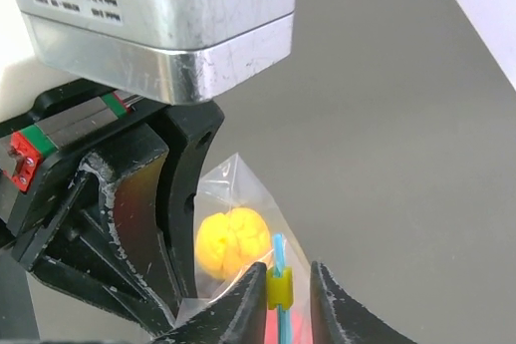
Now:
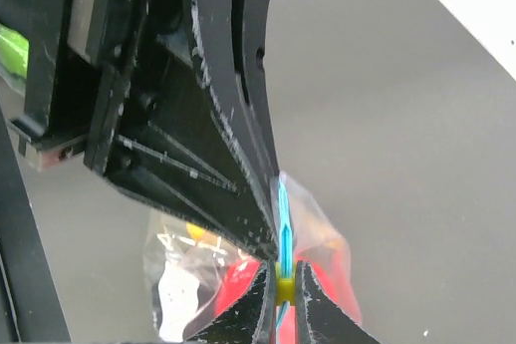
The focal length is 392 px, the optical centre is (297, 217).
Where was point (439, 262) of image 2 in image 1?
[423, 303]
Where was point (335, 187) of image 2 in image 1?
[329, 214]
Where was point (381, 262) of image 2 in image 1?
[365, 298]
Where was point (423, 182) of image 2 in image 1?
[419, 216]
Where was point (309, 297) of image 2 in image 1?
on the gripper
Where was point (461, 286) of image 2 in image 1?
[441, 330]
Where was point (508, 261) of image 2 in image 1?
[491, 307]
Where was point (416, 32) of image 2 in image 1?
[436, 47]
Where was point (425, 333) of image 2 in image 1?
out of view
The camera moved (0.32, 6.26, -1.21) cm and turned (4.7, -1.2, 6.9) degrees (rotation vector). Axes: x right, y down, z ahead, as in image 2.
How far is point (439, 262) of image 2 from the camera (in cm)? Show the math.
In image 1: (423, 303)
Lens distortion: small
With the camera's turn undone = (423, 303) rotated by (-4.7, 1.2, -6.9) degrees = (446, 321)
Parallax in y = 321 − 262 = 59 px
Pixels from centre = 321 − 217 = 104 px
Depth = (focal length × move down − pixels from centre × move ahead) / parallax = (392 × 6.26 − 104 × (-1.21)) / 59 = (2453.92 − (-125.84)) / 59 = 2579.76 / 59 = 43.7 cm
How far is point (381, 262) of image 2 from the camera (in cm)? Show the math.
In image 1: (365, 298)
Lens distortion: small
With the camera's turn undone = (365, 298) rotated by (-4.7, 1.2, -6.9) degrees = (386, 323)
Parallax in y = 323 − 262 = 61 px
Pixels from centre = 323 − 217 = 106 px
Depth = (focal length × move down − pixels from centre × move ahead) / parallax = (392 × 6.26 − 106 × (-1.21)) / 61 = (2453.92 − (-128.26)) / 61 = 2582.18 / 61 = 42.3 cm
